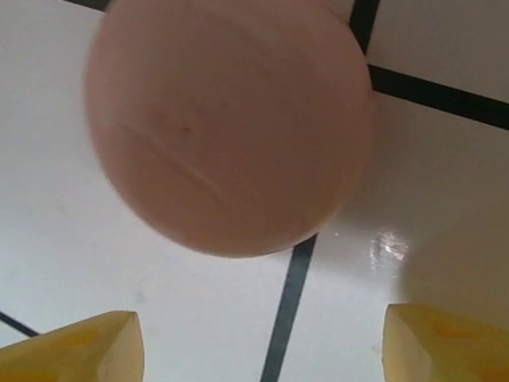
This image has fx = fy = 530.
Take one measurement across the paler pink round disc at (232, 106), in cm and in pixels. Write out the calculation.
True span ≈ 4.6 cm
Edge pixels: (89, 121), (370, 93)
Span in pixels = √((370 − 89)² + (121 − 93)²) = 282 px
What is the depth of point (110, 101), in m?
0.084
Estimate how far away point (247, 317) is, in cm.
11.4
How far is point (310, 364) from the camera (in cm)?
11.1
